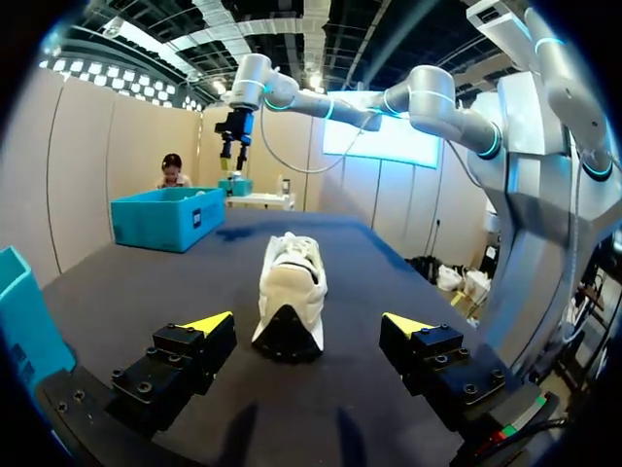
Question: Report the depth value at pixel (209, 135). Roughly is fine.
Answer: 232 centimetres

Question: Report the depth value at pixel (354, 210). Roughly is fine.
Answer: 232 centimetres

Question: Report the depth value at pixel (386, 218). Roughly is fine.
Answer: 229 centimetres

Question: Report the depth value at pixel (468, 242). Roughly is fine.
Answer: 221 centimetres

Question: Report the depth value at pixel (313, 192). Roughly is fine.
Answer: 233 centimetres

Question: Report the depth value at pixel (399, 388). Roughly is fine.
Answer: 18 centimetres

